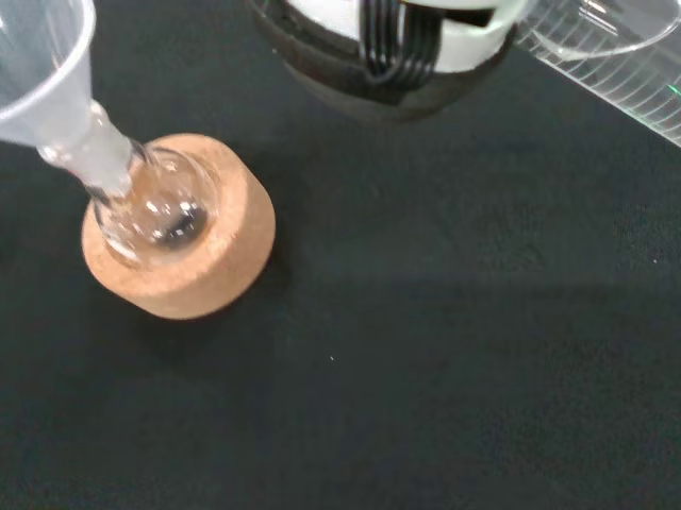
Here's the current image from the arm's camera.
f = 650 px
What's the z-distance of the flask at 154,213 from the camera in m? Roughly is fine. -> Somewhere near 0.26 m.
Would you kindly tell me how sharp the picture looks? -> The picture looks somewhat soft and slightly blurry.
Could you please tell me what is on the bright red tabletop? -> The tabletop is actually black.
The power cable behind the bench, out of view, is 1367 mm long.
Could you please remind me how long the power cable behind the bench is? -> 1367 mm
Report the depth value at the cork at 203,267. I need it in m. Roughly is fine. -> The camera is 0.26 m from the cork at 203,267.
What's the depth of the point at 125,140 in this frame in m? Roughly is fine. -> 0.24 m.
Where along the depth axis is the point at 114,346, counting from the camera in m? Roughly is fine. -> Maybe 0.29 m.
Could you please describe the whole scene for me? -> A clear round glass flask with a translucent funnel in its neck sits on a cork ring on a dark surface. At the top there is a rounded black and white object with a black ribbed part, and clear items with a wire-like grid are partly visible in the top right corner.
